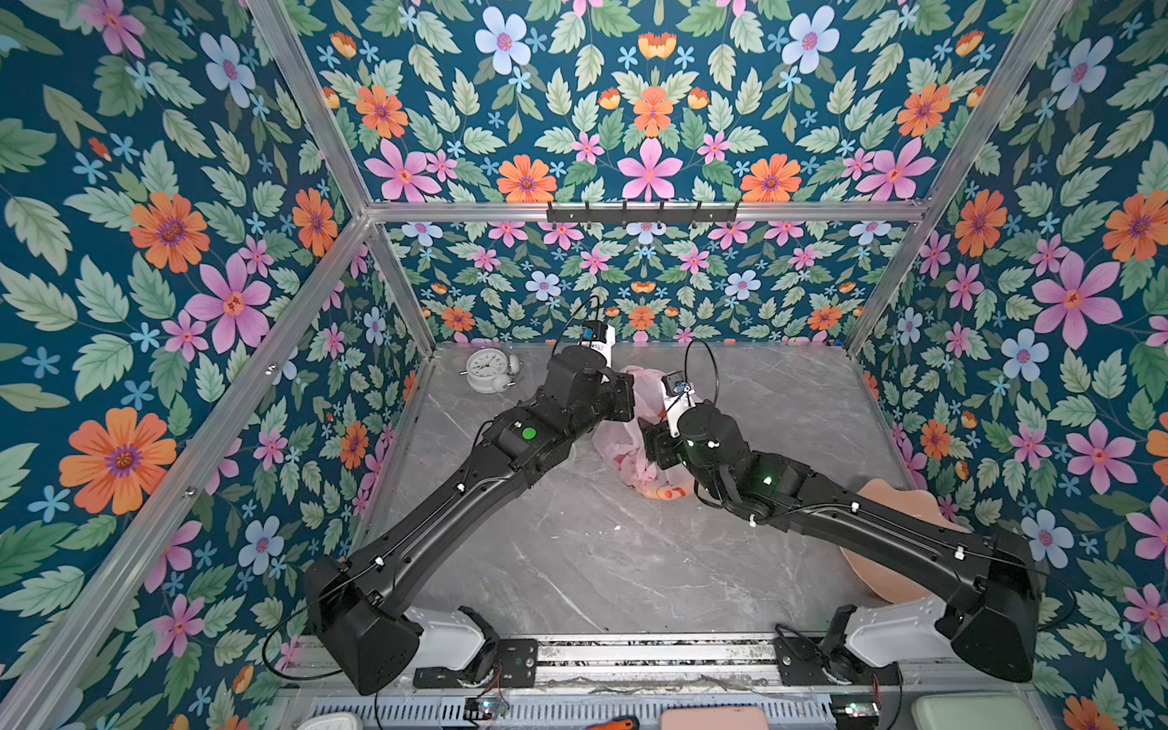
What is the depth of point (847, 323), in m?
1.225
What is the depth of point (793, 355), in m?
1.216
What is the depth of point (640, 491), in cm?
91.8
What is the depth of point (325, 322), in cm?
86.3
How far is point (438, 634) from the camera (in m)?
0.545
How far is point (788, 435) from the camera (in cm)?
105.5
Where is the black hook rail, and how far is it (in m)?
(624, 216), 0.939 m
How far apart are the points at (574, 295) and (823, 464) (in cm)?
72.1
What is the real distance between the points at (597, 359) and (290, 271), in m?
0.608
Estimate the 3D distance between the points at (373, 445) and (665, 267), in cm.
80.2
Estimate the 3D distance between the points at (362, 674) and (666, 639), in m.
0.521
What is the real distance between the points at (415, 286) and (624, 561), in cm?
82.6
